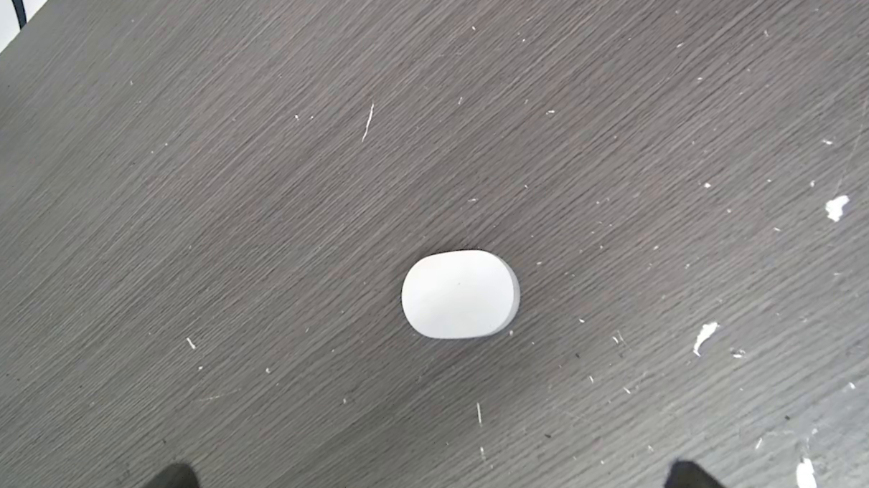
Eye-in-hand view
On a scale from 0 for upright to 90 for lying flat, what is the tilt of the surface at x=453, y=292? 90°
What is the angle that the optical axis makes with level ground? 68°
